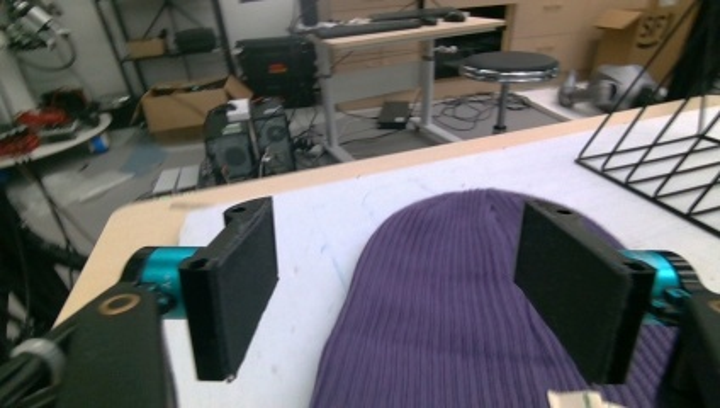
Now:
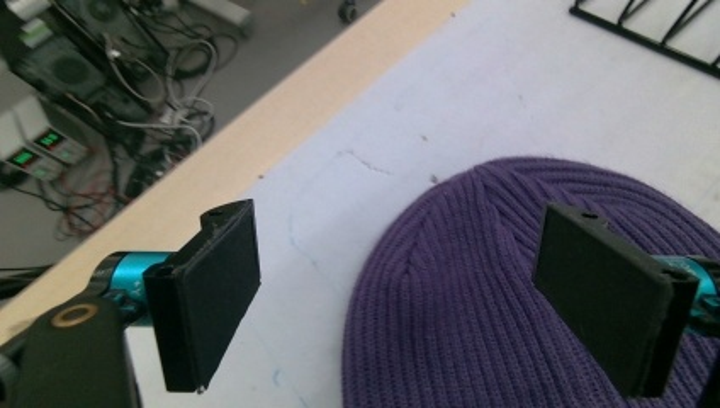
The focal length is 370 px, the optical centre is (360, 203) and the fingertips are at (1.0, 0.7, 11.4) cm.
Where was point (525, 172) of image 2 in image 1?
[520, 196]
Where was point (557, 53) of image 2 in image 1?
[560, 175]
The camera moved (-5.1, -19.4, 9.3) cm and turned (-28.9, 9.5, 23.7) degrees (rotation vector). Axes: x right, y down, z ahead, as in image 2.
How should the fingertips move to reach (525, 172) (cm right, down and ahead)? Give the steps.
In image 1: (520, 196)
Lens distortion: small
Without the rotation = (520, 196) rotated by (28.9, -9.5, -23.7) degrees = (415, -64)
Shift in y = -64 - 172 = -236 px
Pixels from centre = -64 - 203 = -267 px
Depth = (focal length × move down - pixels from centre × move ahead) / shift = (370 × (-19.4) - (-267) × 9.3) / (-236) = (-7178 - (-2483.1)) / (-236) = -4694.9 / (-236) = 19.9 cm
Right of the camera = (x - centre x) × depth / focal length = (525 - 360) × 19.9 / 370 = 8.9 cm
Down from the camera = (y - centre y) × depth / focal length = (172 - 203) × 19.9 / 370 = -1.7 cm
From the fingertips = (right, down, depth) - fingertips = (8.9, -1.7, 19.9) - (1.0, 0.7, 11.4) = (7.9, -2.4, 8.5) cm
Between the fingers? no
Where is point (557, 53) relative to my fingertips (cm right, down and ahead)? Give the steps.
In image 1: (560, 175)
Lens distortion: small
Without the rotation = (560, 175) rotated by (28.9, -9.5, -23.7) degrees = (450, -110)
Shift in y = -110 - 53 = -163 px
Pixels from centre = -110 - 203 = -313 px
Depth = (focal length × move down - pixels from centre × move ahead) / shift = (370 × (-19.4) - (-313) × 9.3) / (-163) = (-7178 - (-2910.9)) / (-163) = -4267.1 / (-163) = 26.2 cm
Right of the camera ≈ 14.1 cm
Down from the camera ≈ -10.7 cm
From the fingertips = (right, down, depth) - fingertips = (14.1, -10.7, 26.2) - (1.0, 0.7, 11.4) = (13.1, -11.4, 14.8) cm
Between the fingers? no
